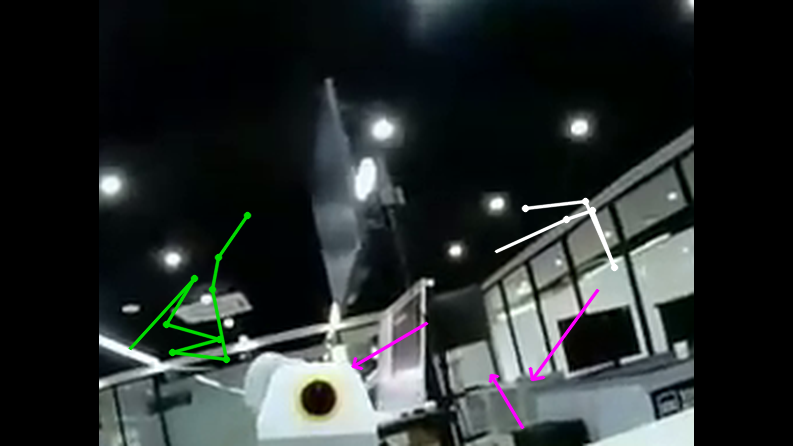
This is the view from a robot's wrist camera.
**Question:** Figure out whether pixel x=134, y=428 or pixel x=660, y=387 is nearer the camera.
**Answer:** pixel x=660, y=387

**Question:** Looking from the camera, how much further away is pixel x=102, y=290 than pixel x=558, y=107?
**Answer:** 2.7 ft

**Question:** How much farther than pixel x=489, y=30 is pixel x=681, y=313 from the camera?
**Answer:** 1.4 ft

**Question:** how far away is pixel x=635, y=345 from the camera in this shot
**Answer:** 9.1 ft

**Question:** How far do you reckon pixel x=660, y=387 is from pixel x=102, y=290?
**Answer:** 15.8 ft

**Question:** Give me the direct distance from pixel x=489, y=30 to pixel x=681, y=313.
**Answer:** 7.9 ft

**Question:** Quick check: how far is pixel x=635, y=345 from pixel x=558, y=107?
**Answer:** 6.0 ft

